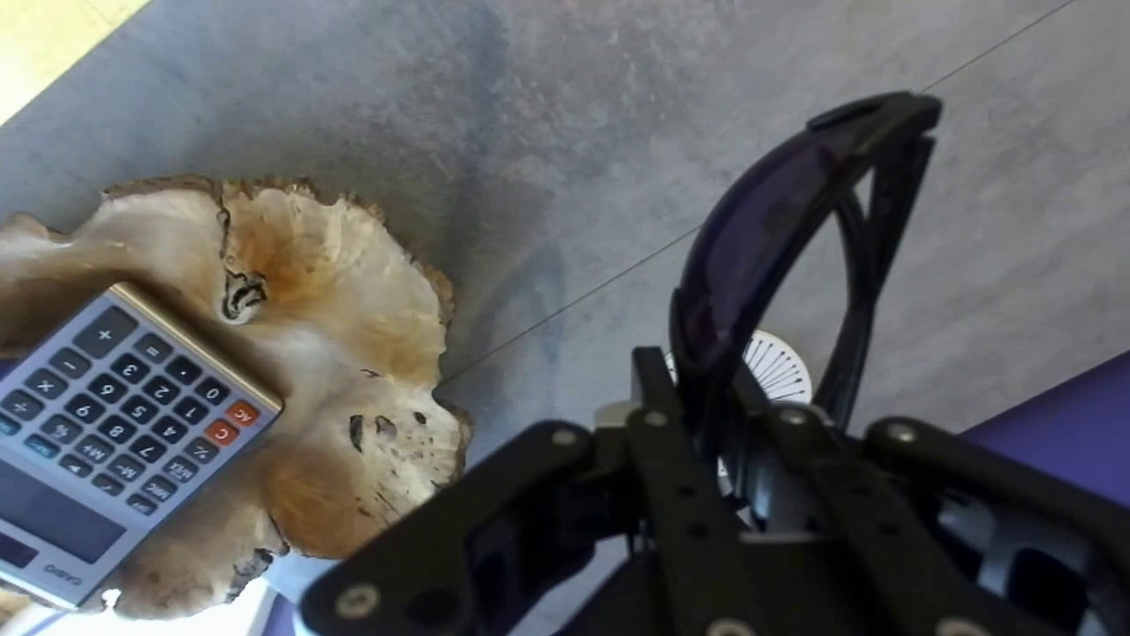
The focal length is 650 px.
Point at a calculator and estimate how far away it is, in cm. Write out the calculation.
Position in the image: (131, 409)
Opposite edges: (20, 361), (167, 517)
Size in the image = √((167 - 20)² + (517 - 361)²) = 214 px
True size ≈ 10.4 cm
Depth = focal length · true size / size in the image = 650 · 10.4 / 214 = 31.6 cm
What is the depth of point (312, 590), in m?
0.085
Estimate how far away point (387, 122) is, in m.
0.312
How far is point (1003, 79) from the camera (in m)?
0.329
